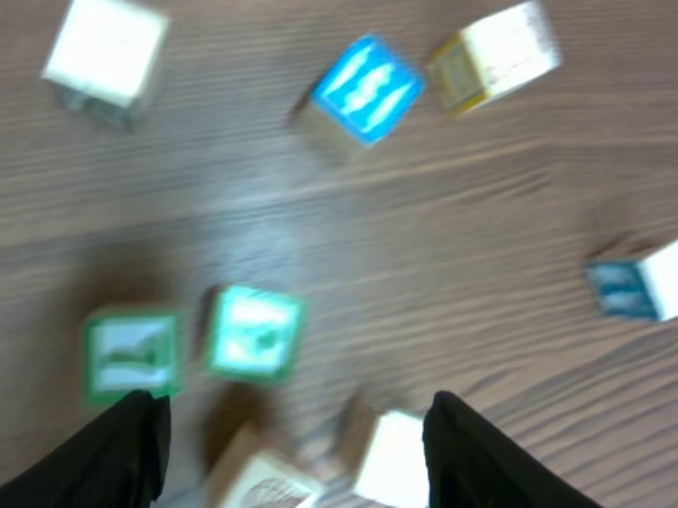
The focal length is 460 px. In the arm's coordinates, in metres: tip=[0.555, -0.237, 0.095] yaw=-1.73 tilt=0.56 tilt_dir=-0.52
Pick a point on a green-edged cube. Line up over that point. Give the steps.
Green-edged cube: at (259, 316)
Going straight down, the gripper lands at: (237, 363)
Offset right in the picture ≈ 0.007 m
Offset up in the picture ≈ 0.016 m
Picture right, in the arm's axes = (cos(yaw), sin(yaw)) = (cos(-1.73), sin(-1.73)) = (-0.159, -0.987)
Picture up, in the arm's axes = (-sin(yaw), cos(yaw)) = (0.987, -0.159)
Move = offset right · picture right + offset up · picture up = 0.007 · (-0.159, -0.987) + 0.016 · (0.987, -0.159) = (0.015, -0.009) m
New position = tip + move = (0.555, -0.237) + (0.015, -0.009) = (0.570, -0.246) m
Distance to move = √(0.015² + (-0.009)²) = 0.017 m
Already lined up (within 0.02 m)? 0.017 < 0.02, so yes
